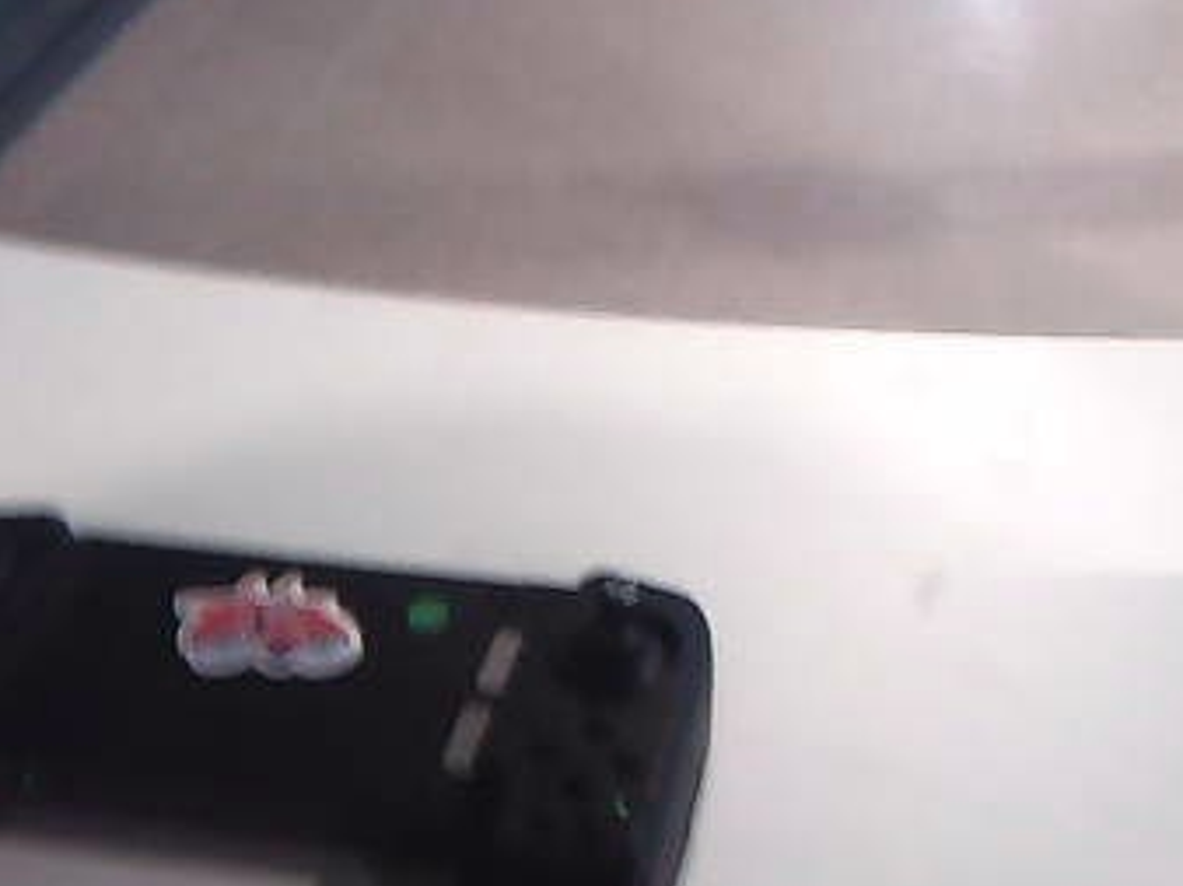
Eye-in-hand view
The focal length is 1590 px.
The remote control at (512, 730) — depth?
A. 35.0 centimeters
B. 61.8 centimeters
A
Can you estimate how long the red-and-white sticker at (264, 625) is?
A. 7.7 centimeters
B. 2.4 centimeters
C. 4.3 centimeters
C
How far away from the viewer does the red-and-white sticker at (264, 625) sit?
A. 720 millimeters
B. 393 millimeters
B
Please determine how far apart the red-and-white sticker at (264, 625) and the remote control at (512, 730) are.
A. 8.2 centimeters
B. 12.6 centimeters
A
